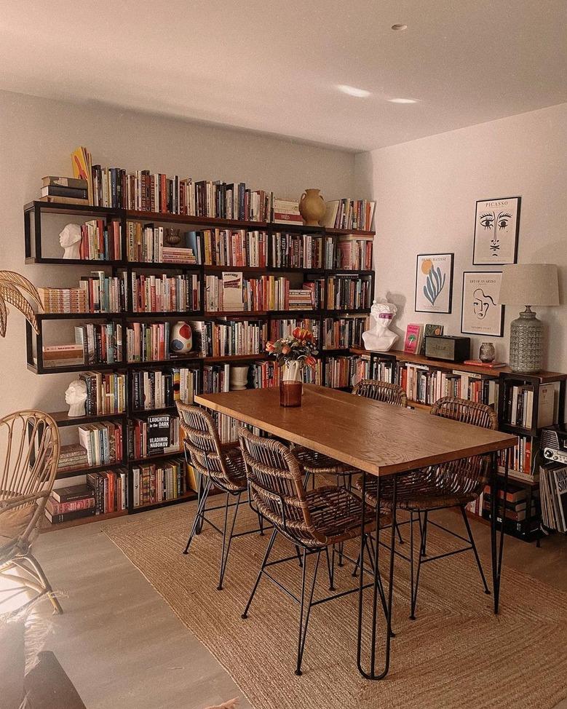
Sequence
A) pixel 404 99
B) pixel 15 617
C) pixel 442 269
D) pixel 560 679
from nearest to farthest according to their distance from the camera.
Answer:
pixel 15 617
pixel 560 679
pixel 404 99
pixel 442 269

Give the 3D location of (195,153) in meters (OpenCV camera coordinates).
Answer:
(-0.67, -1.52, 4.61)

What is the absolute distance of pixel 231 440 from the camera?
15.2 feet

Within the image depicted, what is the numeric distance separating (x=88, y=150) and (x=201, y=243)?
976 millimetres

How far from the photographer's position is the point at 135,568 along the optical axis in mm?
3429

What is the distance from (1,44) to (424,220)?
3.20m

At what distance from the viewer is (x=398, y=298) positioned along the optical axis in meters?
5.22

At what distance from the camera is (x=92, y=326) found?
4.04 meters

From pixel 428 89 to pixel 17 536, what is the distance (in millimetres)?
3294

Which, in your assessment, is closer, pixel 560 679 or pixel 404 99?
pixel 560 679

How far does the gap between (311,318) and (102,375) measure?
1834 mm

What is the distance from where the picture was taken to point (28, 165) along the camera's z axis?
12.9ft

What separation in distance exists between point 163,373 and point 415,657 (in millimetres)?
2523

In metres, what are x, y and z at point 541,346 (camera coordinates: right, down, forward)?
(1.70, -0.05, 4.00)

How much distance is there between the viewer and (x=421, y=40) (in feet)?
9.64

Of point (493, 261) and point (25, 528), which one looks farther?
point (493, 261)

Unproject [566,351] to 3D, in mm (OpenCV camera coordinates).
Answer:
(1838, -16, 3960)

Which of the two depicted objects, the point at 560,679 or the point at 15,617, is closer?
the point at 15,617

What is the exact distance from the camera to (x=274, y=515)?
104 inches

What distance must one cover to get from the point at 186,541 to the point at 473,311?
2.62 m

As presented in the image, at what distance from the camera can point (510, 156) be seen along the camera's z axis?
423 centimetres

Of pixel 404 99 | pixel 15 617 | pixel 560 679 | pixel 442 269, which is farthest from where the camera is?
pixel 442 269

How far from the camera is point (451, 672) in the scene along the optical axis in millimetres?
2532
